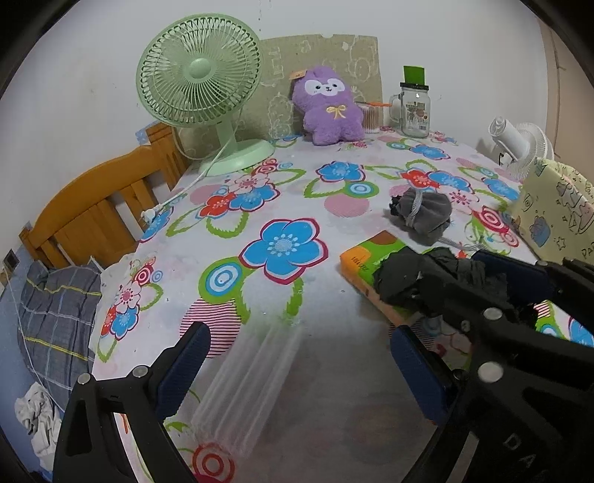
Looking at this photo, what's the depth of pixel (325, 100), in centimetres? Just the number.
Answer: 39.4
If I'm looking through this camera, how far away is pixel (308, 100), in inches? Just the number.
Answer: 16.0
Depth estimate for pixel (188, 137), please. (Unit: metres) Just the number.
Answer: 0.489
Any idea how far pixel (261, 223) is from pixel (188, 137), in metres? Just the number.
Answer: 0.440
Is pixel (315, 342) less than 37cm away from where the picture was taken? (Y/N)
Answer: Y
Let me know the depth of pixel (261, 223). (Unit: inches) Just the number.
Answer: 10.2
